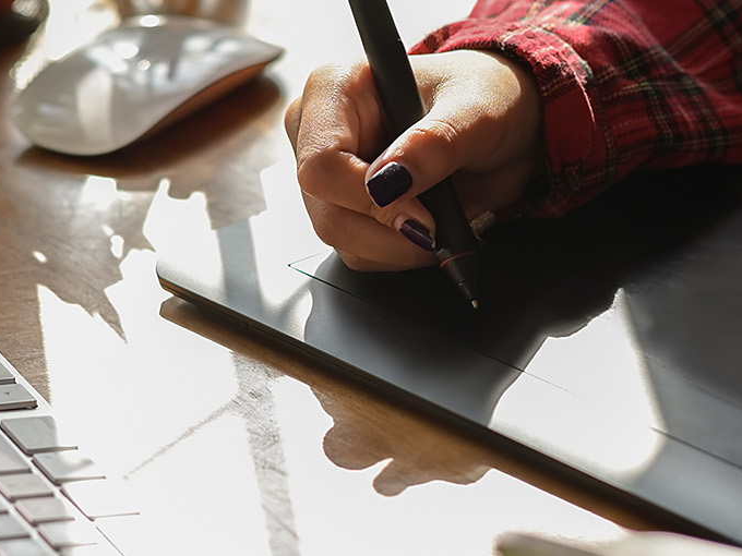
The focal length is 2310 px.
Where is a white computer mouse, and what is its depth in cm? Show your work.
Pixel: (135, 83)
Edges: (13, 123), (270, 43)
Apparent size = sqrt((270 - 13)^2 + (123 - 43)^2) = 269 px
Real size: about 10.8 cm
Distance from the camera = focal length * real size / apparent size = 2310 * 10.8 / 269 = 92.7 cm
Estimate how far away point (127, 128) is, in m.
0.901
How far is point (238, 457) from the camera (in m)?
0.657
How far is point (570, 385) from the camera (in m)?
0.671
